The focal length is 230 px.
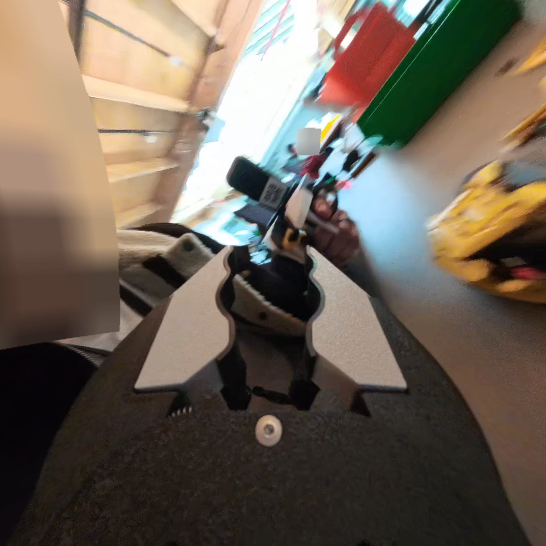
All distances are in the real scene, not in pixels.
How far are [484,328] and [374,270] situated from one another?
0.167m

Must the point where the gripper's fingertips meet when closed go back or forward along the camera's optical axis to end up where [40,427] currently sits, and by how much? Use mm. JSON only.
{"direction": "forward", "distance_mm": 37}

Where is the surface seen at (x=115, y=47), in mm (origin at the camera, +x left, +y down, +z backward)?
(1925, -2764, -2806)

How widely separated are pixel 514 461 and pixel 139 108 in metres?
5.033

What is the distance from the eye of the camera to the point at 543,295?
0.129m

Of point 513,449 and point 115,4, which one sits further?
point 115,4

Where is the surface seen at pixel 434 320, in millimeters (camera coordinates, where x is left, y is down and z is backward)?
(-137, 40, -194)

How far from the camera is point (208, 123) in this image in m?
4.333

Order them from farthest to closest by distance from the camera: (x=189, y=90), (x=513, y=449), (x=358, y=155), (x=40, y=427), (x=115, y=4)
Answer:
(x=189, y=90) > (x=115, y=4) > (x=358, y=155) > (x=40, y=427) > (x=513, y=449)

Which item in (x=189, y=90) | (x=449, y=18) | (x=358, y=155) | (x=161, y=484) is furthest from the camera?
(x=189, y=90)

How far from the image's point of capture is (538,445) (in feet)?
0.355

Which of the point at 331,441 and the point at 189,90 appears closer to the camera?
the point at 331,441

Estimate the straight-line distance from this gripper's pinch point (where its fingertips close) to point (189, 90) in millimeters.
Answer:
5817

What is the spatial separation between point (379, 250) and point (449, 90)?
0.397 meters

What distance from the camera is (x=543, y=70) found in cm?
26.4

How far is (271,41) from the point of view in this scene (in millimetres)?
4888

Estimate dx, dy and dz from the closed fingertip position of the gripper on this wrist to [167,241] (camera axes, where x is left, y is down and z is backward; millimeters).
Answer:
(162, -34, -201)

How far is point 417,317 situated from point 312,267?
15.3 centimetres

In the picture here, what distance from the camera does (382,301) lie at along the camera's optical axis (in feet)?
0.871

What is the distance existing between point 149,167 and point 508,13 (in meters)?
5.115

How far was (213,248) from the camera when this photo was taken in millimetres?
377

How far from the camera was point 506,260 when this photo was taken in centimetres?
13.6

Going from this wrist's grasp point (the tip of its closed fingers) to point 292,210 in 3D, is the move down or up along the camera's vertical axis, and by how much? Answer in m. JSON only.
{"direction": "up", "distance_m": 0.040}

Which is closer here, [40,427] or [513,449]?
[513,449]

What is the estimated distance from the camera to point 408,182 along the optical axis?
0.392m

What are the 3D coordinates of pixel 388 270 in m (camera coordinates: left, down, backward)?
(-0.146, -0.003, -0.291)

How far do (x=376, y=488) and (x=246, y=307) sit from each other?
0.975ft
